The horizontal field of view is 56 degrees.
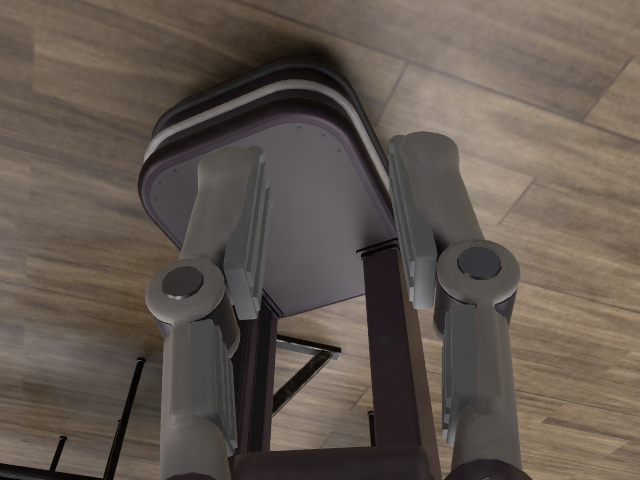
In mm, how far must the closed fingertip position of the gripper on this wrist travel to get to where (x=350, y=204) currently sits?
1123

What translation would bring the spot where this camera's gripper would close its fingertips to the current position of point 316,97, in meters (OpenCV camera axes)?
(-0.009, -0.264, 1.020)

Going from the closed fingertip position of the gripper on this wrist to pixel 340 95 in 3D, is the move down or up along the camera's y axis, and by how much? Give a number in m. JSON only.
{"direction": "up", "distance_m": 0.273}

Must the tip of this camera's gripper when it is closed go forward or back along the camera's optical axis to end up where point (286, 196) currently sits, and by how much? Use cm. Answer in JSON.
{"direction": "forward", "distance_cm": 110.4}

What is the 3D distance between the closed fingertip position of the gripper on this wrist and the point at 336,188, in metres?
1.094

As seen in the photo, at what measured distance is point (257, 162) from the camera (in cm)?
11.9

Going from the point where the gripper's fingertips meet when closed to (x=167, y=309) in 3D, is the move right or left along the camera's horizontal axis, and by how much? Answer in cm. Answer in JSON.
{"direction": "left", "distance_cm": 2.6}

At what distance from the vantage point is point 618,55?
129.7 centimetres

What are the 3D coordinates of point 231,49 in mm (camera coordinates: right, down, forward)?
(-190, -409, 1286)

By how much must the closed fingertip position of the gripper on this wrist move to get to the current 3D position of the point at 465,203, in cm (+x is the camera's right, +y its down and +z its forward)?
(2.4, 0.1, -1.4)

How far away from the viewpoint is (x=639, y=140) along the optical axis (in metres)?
1.455

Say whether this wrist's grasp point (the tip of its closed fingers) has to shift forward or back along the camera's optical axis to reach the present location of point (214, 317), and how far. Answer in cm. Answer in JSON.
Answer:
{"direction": "back", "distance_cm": 2.4}

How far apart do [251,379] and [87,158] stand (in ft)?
2.293

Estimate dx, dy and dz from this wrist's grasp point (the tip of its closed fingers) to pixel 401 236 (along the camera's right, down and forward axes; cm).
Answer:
(1.4, 0.7, -0.6)

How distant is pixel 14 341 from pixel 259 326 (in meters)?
1.132

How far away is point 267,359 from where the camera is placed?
1356 millimetres

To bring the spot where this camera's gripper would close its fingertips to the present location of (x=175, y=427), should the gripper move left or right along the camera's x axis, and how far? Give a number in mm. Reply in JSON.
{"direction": "left", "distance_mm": 22}

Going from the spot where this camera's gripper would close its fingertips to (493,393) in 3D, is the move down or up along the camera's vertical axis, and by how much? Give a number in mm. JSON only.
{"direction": "down", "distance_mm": 28}

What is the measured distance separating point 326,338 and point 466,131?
0.901 m

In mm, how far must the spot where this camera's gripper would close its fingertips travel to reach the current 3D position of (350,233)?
1180
